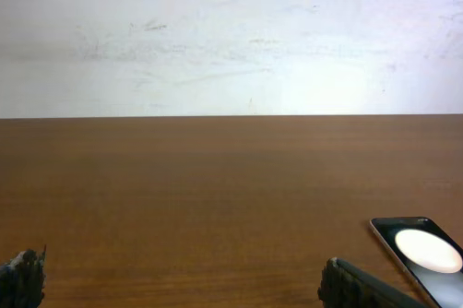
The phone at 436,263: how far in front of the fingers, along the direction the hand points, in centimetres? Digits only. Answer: 15.1
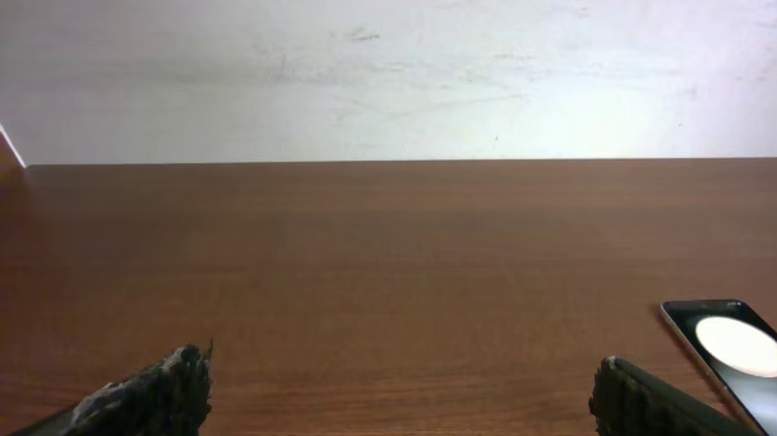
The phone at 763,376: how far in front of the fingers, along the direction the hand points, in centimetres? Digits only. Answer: 14.1
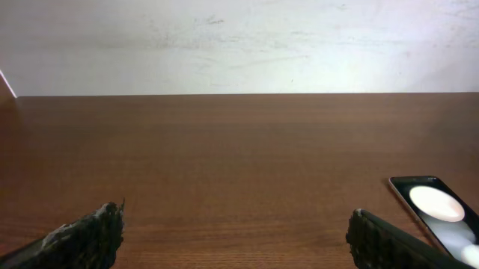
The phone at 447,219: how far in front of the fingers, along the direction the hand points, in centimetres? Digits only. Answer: 14.2
